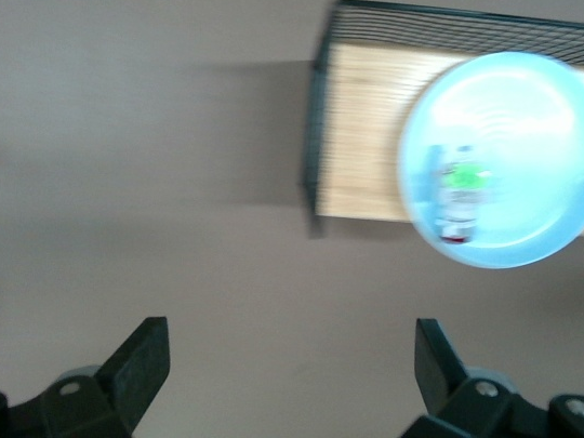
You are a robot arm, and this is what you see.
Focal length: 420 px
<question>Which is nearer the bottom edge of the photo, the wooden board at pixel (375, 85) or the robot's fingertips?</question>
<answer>the robot's fingertips</answer>
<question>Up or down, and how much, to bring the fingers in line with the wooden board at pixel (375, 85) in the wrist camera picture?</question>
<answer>12.8 centimetres up</answer>
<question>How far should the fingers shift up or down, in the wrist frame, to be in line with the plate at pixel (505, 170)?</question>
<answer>5.5 centimetres up</answer>
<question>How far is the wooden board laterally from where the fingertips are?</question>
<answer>5.9 centimetres right</answer>
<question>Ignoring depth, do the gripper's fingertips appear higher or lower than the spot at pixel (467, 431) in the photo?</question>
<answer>higher</answer>
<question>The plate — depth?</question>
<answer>37.4 centimetres</answer>
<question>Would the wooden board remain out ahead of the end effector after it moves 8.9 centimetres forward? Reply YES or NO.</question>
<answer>YES</answer>
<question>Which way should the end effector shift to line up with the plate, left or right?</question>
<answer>right</answer>
